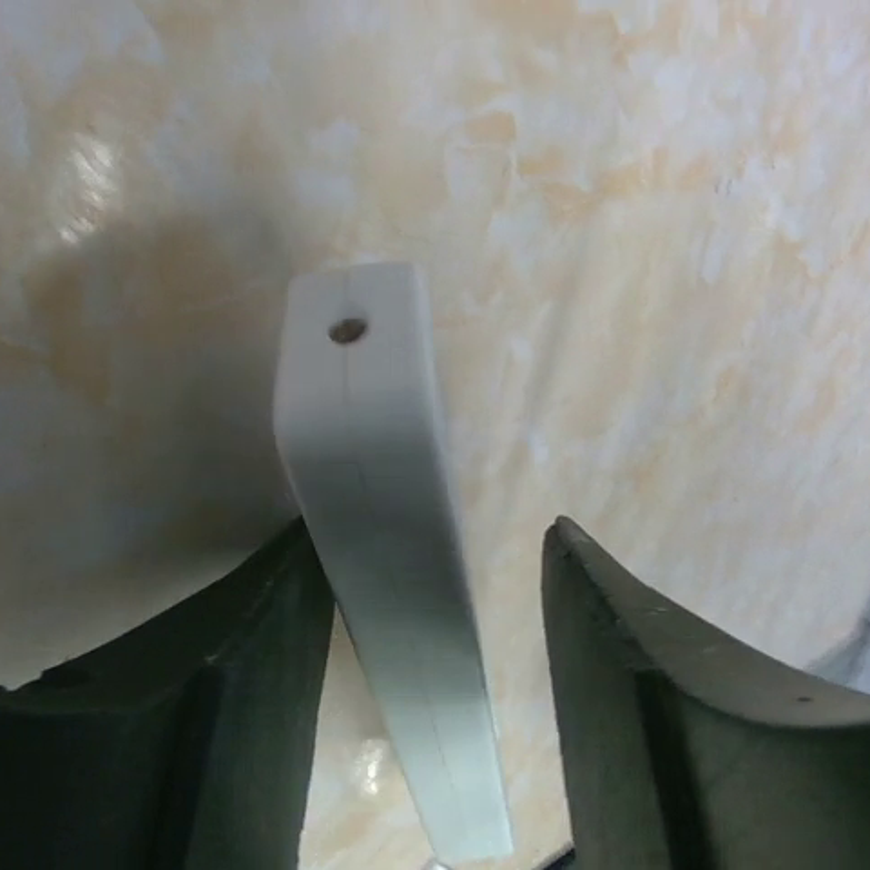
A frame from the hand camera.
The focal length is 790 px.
lateral gap to the detached white cover plate located at (357, 388) ... Left by 8 mm.
the detached white cover plate located at (357, 388) z distance from camera ... 89 mm.
